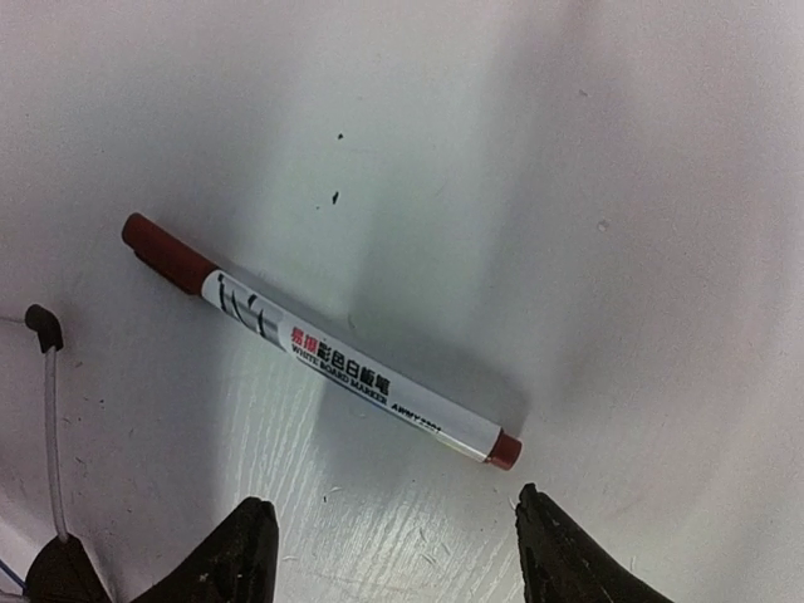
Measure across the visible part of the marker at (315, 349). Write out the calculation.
Real size ≈ 1.0 cm
Opposite edges: (306, 365), (325, 333)
Apparent size = √((325 - 306)² + (365 - 333)²) = 37 px
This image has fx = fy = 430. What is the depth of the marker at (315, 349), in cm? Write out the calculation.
Depth = focal length × real size / apparent size = 430 × 1.0 / 37 = 11.6 cm
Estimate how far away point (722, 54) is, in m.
0.096
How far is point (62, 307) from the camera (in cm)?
14.9
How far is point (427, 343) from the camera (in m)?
0.116
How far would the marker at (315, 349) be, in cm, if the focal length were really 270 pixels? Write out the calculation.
Depth = focal length × real size / apparent size = 270 × 1.0 / 37 = 7.3 cm
